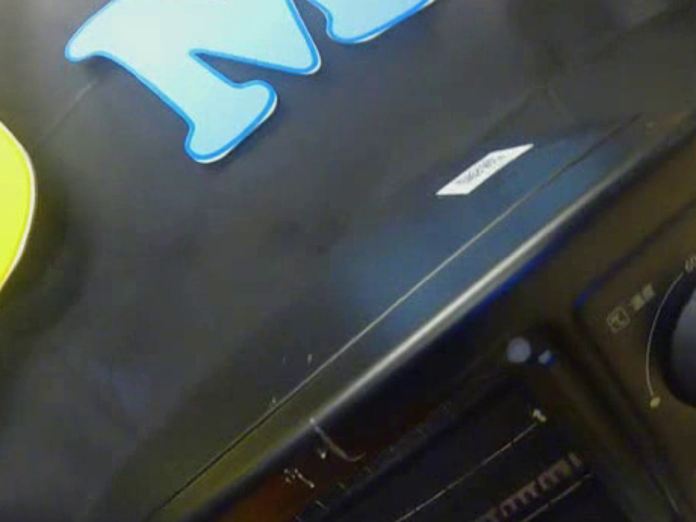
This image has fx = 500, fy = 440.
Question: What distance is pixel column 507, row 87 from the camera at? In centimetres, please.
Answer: Pixel column 507, row 87 sits about 46.3 centimetres away.

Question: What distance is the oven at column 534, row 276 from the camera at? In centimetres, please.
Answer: The oven at column 534, row 276 sits about 8.0 centimetres away.

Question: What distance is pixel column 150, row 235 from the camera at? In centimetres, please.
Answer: Pixel column 150, row 235 sits about 49.5 centimetres away.

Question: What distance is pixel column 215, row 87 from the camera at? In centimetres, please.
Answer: Pixel column 215, row 87 sits about 46.3 centimetres away.

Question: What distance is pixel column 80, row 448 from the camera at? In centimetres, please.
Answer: Pixel column 80, row 448 sits about 53.7 centimetres away.

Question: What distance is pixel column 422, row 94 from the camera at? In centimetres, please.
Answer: Pixel column 422, row 94 sits about 46.9 centimetres away.

